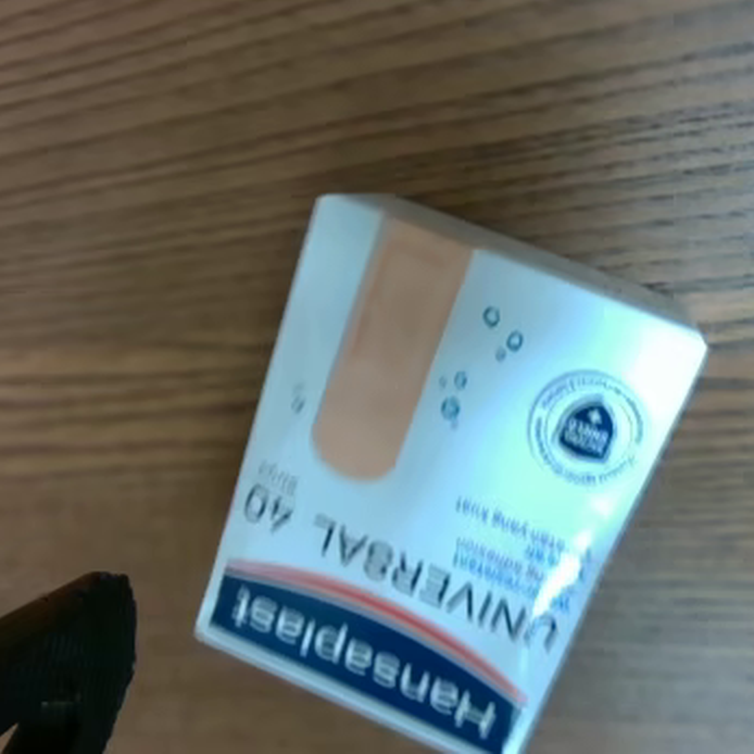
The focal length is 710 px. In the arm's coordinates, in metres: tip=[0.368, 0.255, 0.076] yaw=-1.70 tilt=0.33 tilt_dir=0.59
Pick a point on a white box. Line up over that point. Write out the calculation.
White box: at (481, 374)
Where the gripper would land: (516, 482)
Offset right in the picture ≈ -0.007 m
Offset up in the picture ≈ 0.022 m
Picture right, in the arm's axes = (cos(yaw), sin(yaw)) = (cos(-1.70), sin(-1.70)) = (-0.129, -0.992)
Picture up, in the arm's axes = (-sin(yaw), cos(yaw)) = (0.992, -0.129)
Move = offset right · picture right + offset up · picture up = -0.007 · (-0.129, -0.992) + 0.022 · (0.992, -0.129) = (0.023, 0.004) m
Target = tip + move = (0.368, 0.255) + (0.023, 0.004) = (0.391, 0.259) m
Distance to move = √(0.023² + 0.004²) = 0.023 m
Lined up to begin with (within 0.02 m)? 0.023 ≥ 0.02, so no
